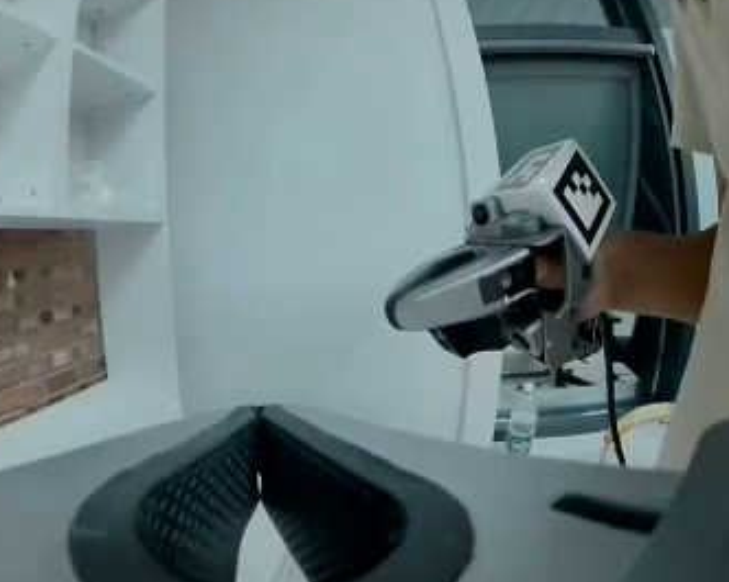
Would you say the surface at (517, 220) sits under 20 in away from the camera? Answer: yes
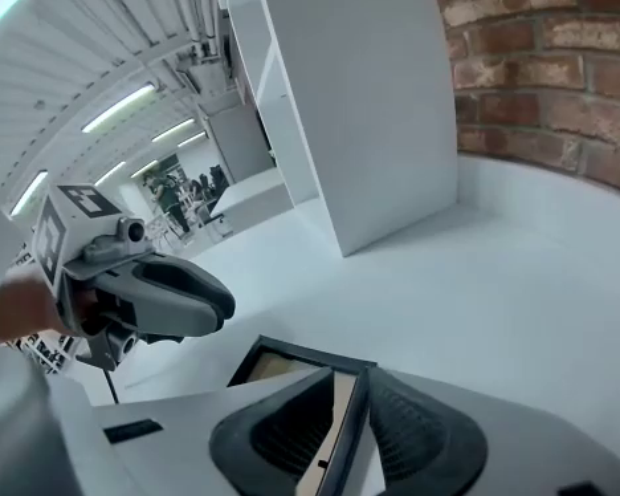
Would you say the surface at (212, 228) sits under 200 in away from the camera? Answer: yes
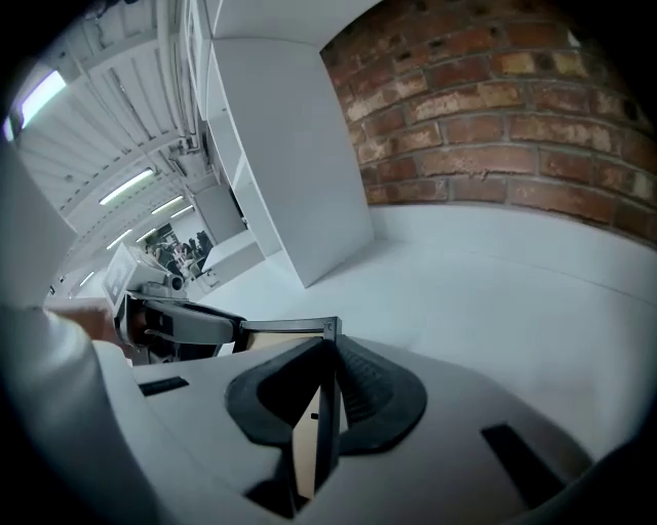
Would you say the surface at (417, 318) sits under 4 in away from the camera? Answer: no
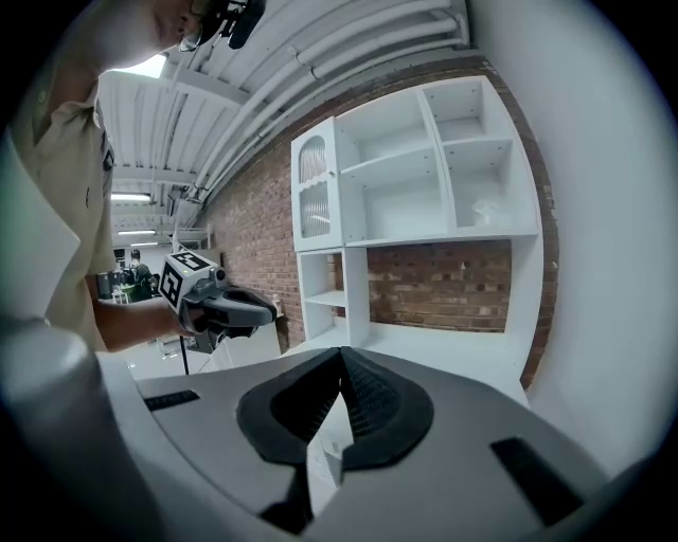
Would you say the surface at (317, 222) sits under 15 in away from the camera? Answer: no
